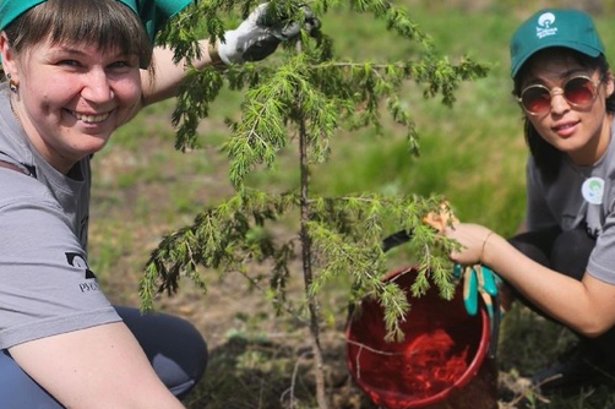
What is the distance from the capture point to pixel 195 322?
3.37 m

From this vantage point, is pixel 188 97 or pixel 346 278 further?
pixel 346 278

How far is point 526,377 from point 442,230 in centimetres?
96

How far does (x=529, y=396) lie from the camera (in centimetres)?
274

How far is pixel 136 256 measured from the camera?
3.86 m

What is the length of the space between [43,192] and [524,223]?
176cm

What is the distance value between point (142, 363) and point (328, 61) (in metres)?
0.87

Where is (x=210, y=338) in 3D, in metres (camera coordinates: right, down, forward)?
(-0.37, 0.51, 3.26)

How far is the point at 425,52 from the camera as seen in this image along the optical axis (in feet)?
7.10

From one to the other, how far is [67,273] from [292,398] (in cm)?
105

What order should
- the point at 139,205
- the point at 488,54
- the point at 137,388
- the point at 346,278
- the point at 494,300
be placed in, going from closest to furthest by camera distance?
the point at 137,388, the point at 494,300, the point at 346,278, the point at 139,205, the point at 488,54

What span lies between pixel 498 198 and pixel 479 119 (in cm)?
208

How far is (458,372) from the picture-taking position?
8.76 feet

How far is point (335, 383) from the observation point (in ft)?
9.67

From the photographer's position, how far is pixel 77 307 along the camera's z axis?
5.49 ft

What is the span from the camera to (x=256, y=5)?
200 cm

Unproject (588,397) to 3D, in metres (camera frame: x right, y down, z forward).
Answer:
(0.92, 0.63, 2.82)

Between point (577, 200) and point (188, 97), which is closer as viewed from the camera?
point (188, 97)

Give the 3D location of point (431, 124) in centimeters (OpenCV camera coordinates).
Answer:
(87, -56, 596)

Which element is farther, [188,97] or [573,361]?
[573,361]

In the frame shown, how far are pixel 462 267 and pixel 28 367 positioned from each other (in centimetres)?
125

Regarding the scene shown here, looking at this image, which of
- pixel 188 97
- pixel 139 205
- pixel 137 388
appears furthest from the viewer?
pixel 139 205

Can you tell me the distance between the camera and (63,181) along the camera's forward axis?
6.47ft
